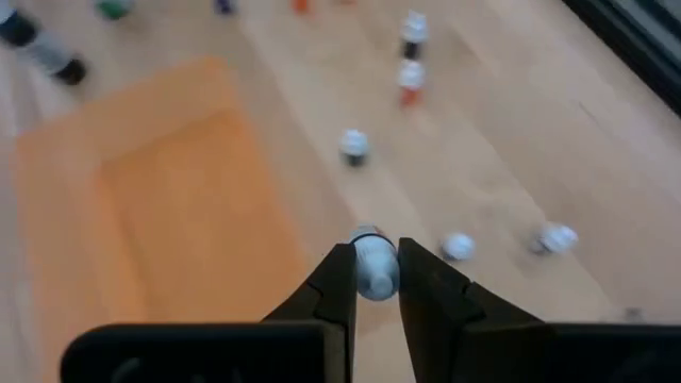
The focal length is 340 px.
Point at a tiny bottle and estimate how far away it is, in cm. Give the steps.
Pixel: (25, 36)
Opposite edges: (27, 57), (47, 33)
Apparent span = √((47 − 27)² + (57 − 33)²) = 31 px
Actual span ≈ 2.9 cm
Distance from the camera = focal length × actual span ÷ apparent span = 340 × 2.9 ÷ 31 = 31.8 cm
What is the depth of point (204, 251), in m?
0.301
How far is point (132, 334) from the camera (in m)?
0.034
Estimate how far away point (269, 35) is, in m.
0.367
